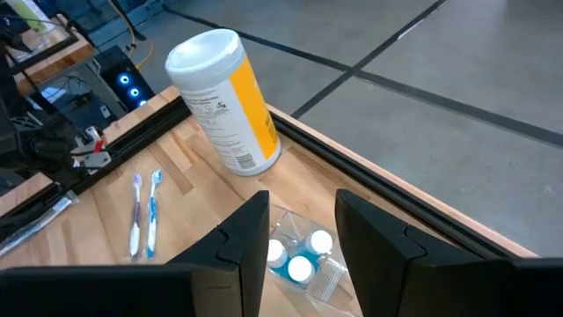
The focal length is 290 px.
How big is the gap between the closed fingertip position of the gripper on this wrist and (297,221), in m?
0.313

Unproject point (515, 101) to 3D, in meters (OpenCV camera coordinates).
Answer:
(1.240, -0.289, 1.495)

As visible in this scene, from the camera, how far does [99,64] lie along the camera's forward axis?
1929mm

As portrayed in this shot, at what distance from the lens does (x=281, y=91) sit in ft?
6.954

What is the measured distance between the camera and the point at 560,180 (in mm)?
1176

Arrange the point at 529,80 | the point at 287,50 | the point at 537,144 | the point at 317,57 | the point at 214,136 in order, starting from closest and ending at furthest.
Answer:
the point at 214,136 → the point at 537,144 → the point at 529,80 → the point at 317,57 → the point at 287,50

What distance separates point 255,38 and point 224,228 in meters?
3.010

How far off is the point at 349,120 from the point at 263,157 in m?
1.359

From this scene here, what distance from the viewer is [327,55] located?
7.402 feet

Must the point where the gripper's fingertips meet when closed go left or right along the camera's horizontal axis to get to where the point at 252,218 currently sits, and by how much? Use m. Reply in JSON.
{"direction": "left", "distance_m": 0.018}

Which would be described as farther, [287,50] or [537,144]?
[287,50]

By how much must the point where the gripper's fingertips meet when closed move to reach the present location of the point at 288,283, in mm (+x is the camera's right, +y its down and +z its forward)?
(0, 139, 248)

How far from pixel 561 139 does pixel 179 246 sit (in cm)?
168.2

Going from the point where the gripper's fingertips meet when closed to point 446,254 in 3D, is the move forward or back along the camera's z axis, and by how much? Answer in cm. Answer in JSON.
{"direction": "back", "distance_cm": 4.7}

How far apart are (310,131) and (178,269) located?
48.4 cm

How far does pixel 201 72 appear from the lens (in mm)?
337

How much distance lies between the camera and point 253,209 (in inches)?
3.43

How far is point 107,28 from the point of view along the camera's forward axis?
148.25 inches

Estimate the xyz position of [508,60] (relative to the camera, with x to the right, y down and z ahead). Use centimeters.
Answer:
(137.1, -57.8, 170.4)

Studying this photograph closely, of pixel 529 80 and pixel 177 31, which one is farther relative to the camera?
pixel 177 31

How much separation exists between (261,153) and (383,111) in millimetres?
1425

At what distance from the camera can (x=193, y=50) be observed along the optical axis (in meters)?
0.366

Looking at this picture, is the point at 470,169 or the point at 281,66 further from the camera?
the point at 281,66

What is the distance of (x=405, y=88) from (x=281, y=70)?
37.85 inches

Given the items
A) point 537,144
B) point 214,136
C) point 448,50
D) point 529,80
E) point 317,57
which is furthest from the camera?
point 317,57

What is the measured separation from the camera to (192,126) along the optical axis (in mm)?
640

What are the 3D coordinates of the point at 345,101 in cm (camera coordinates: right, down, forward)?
(42.0, -35.4, 184.7)
